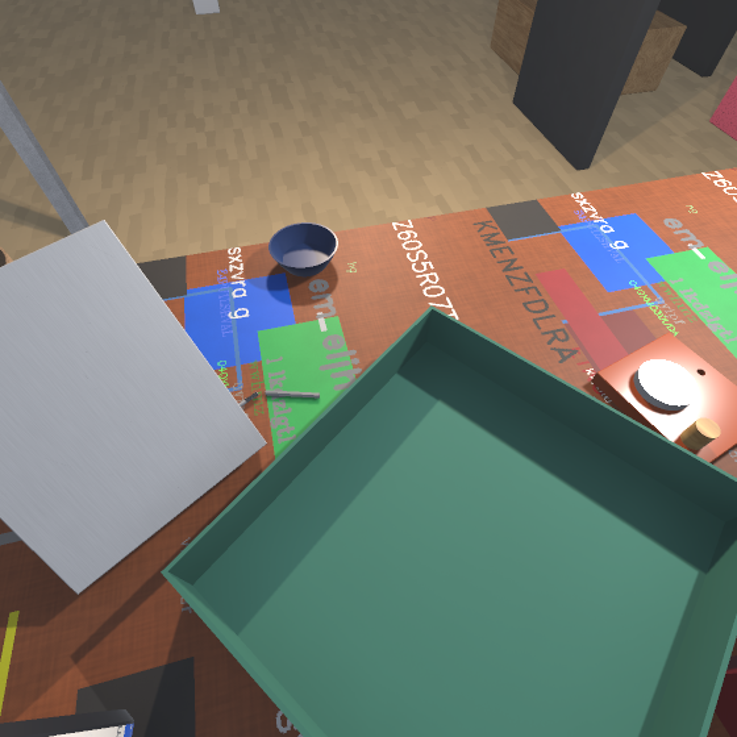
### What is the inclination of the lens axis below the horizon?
55°

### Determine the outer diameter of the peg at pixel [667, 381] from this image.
3.6cm

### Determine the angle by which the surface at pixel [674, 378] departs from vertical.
90°

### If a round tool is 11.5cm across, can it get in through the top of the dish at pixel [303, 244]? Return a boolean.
false

